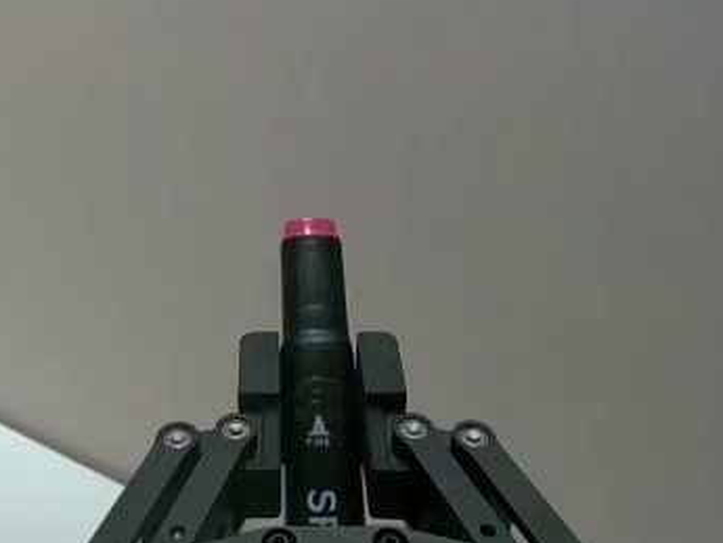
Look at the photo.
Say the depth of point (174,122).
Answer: Its depth is about 0.379 metres.
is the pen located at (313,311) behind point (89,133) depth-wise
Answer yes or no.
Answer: No
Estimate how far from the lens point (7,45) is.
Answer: Somewhere near 0.405 metres.
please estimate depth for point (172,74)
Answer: Depth: 0.372 metres.
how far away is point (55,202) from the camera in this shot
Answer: Close to 0.423 metres.
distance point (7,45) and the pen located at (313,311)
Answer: That's roughly 0.318 metres.
